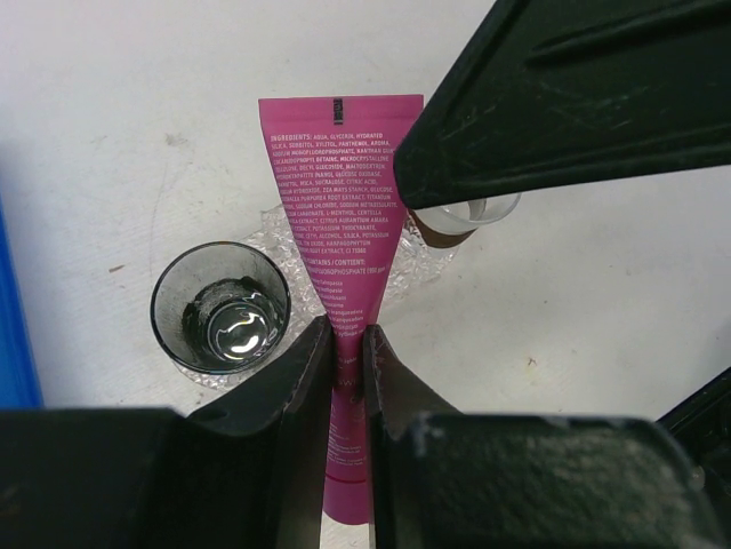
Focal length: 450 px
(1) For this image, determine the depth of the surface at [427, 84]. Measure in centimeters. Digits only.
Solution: 47.4
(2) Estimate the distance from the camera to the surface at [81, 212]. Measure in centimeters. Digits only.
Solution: 38.1
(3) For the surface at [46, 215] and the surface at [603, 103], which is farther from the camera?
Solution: surface at [46, 215]
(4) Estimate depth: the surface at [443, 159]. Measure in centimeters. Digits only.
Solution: 9.0
